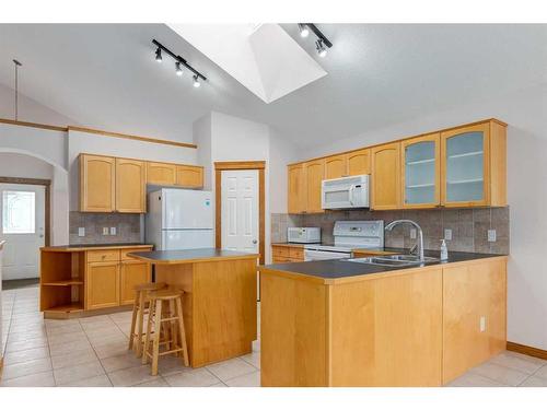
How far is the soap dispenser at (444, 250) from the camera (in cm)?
267.8
